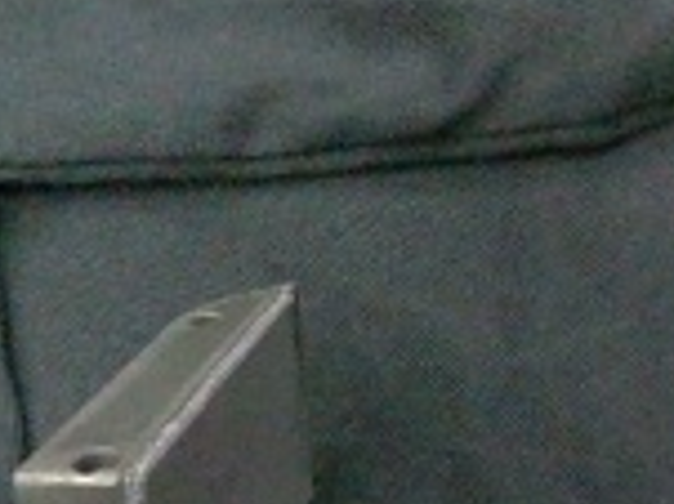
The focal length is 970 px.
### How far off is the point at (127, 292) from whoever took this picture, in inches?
roughly 4.5 inches

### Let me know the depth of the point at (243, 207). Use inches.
roughly 5.0 inches

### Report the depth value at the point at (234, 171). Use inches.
roughly 5.0 inches

